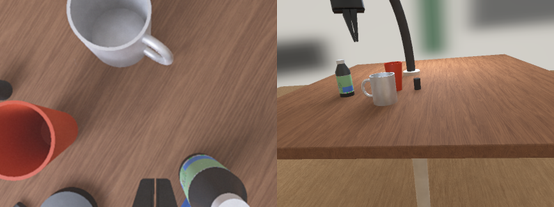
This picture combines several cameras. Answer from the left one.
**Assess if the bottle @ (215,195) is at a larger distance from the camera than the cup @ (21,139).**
No

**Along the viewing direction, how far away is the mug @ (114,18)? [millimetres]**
329 millimetres

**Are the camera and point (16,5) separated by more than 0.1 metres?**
Yes

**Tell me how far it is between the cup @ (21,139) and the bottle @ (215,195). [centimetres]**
21.4 centimetres

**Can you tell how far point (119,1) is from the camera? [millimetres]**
308 millimetres

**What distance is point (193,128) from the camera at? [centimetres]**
32.5 centimetres

